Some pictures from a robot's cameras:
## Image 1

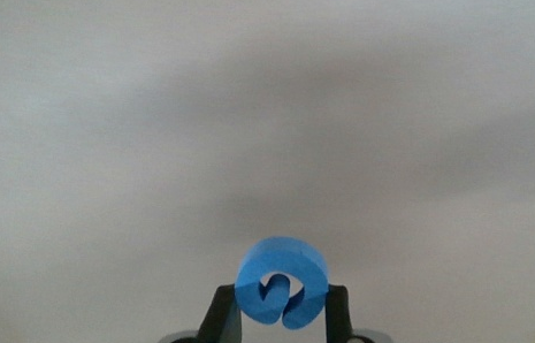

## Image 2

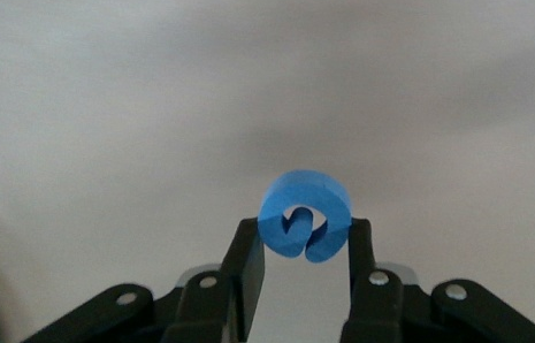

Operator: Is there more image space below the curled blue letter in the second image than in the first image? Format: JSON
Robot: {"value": "yes"}
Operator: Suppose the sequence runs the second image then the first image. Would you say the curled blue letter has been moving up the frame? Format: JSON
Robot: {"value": "no"}
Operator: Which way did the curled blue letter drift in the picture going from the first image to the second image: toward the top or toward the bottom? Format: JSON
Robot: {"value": "toward the top"}
